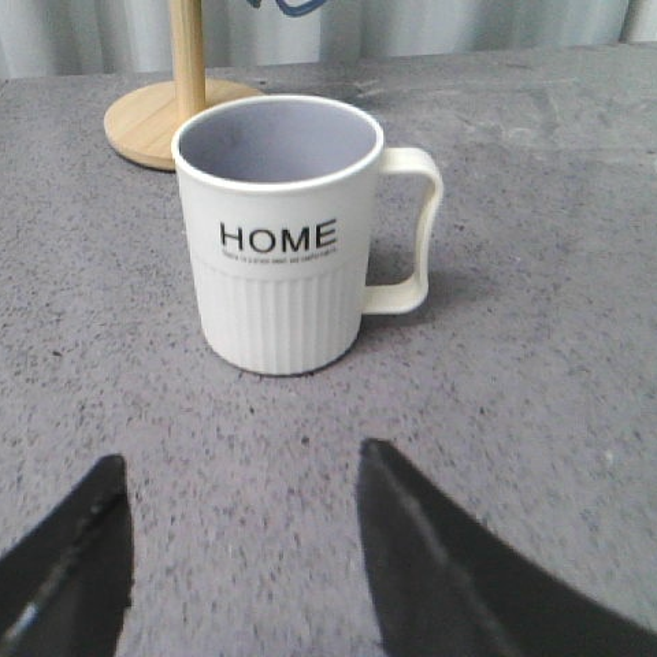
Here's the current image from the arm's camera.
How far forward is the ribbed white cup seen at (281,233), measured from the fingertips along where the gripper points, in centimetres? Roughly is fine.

15 cm

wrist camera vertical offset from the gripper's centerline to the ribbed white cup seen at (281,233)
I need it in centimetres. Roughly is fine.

Up 1 cm

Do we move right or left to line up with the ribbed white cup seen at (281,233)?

Right

